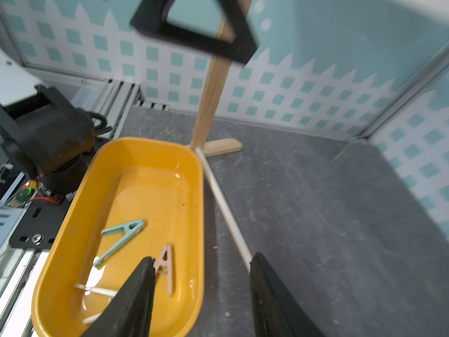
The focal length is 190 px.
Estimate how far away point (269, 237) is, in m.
0.33
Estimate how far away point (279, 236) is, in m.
0.33
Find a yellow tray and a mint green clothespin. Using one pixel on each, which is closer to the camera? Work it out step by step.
Yellow tray: pixel (143, 178), depth ≈ 34.0 cm
Mint green clothespin: pixel (132, 228), depth ≈ 28.8 cm
Compare the depths: 28.8 < 34.0
Answer: mint green clothespin
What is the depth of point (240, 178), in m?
0.39
